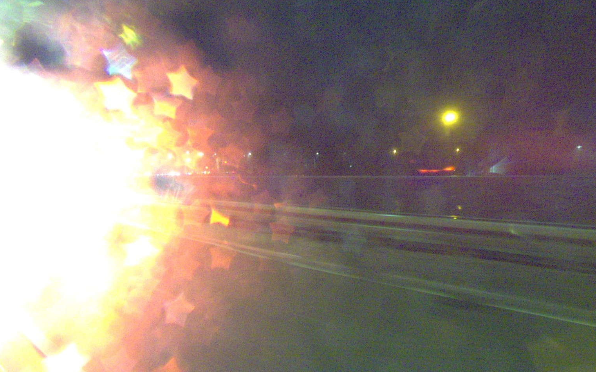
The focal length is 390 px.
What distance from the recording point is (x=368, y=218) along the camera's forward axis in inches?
236

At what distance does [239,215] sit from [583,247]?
5996mm

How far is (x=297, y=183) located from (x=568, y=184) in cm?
645

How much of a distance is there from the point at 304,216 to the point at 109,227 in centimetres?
415

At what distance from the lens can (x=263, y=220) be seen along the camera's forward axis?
7.91 metres

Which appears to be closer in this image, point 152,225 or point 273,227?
point 273,227

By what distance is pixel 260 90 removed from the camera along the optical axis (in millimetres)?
2478

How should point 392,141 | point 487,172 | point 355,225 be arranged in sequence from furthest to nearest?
point 392,141 > point 487,172 > point 355,225

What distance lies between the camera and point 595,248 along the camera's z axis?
4189 millimetres

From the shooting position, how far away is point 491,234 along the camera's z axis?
492cm

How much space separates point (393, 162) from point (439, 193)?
12746mm

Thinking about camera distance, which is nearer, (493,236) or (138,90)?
(138,90)

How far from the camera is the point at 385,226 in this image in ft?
19.4

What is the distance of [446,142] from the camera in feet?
105

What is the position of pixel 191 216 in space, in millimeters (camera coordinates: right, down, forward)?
(-3146, 869, 11560)

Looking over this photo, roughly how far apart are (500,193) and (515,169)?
59cm

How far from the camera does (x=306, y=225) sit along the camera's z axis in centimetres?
692

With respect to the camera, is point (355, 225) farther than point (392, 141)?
No

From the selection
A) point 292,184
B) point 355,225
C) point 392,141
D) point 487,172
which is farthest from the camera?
point 392,141

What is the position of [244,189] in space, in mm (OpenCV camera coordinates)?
(-1816, 125, 13124)

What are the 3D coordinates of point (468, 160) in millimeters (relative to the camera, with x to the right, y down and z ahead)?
(17832, -2565, 40877)

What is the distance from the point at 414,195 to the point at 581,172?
3.13m

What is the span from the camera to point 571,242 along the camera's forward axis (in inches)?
171
